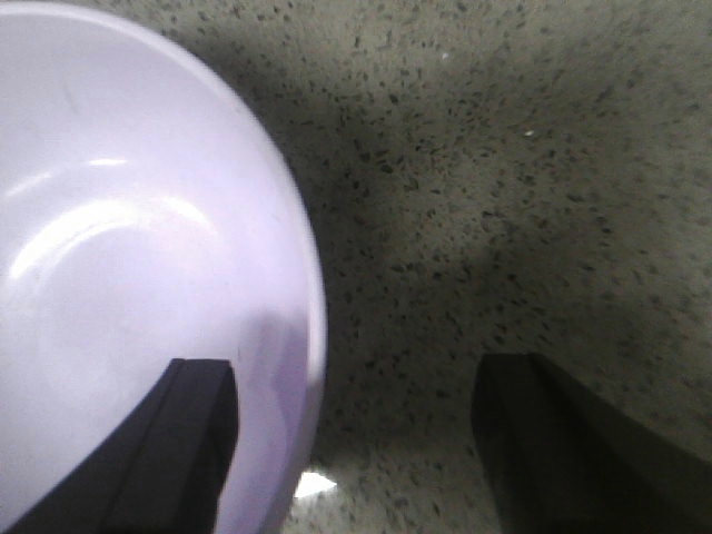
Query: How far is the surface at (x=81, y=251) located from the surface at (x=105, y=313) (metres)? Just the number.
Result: 0.02
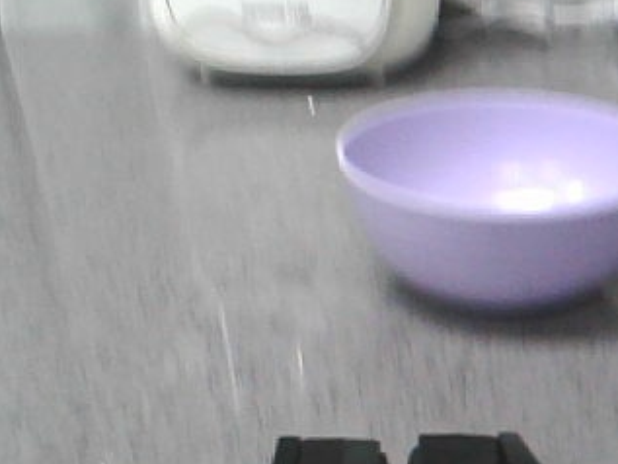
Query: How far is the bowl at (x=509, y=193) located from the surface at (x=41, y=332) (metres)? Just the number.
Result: 0.21
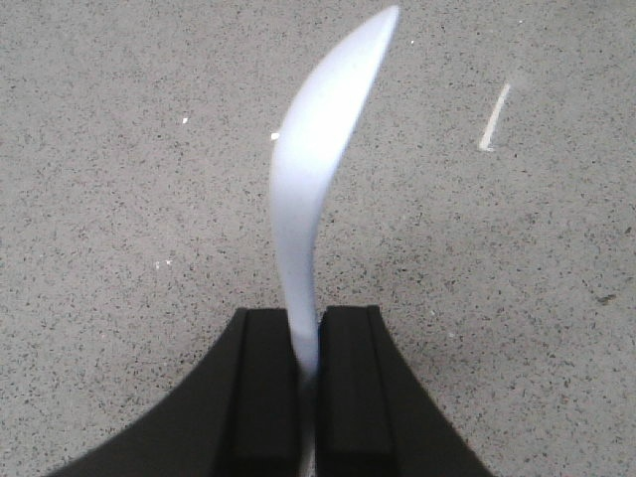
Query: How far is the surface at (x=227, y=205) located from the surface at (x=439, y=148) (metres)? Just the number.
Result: 0.17
